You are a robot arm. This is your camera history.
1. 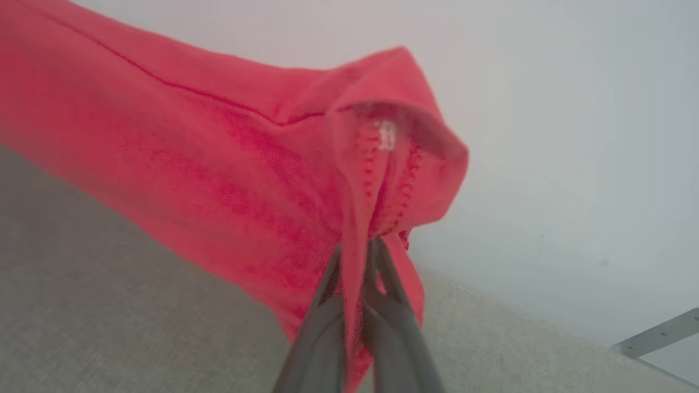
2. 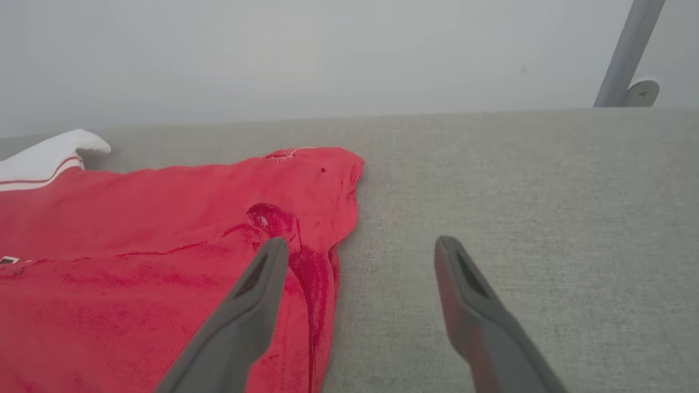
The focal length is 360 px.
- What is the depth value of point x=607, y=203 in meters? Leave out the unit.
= 0.255
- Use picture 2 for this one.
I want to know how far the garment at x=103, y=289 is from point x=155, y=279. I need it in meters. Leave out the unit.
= 0.036
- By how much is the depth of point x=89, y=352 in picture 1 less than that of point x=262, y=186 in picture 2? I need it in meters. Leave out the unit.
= 0.088
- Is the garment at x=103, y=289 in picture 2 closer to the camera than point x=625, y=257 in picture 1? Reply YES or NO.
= YES
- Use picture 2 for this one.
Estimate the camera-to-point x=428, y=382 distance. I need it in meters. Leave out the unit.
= 0.192
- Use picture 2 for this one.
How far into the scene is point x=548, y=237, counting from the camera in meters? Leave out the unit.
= 0.241
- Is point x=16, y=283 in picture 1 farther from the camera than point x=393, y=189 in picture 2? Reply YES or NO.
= NO
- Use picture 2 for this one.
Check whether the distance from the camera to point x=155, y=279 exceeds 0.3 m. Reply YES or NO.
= NO
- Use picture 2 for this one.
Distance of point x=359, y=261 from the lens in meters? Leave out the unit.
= 0.245
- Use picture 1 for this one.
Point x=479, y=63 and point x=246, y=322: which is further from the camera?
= point x=479, y=63
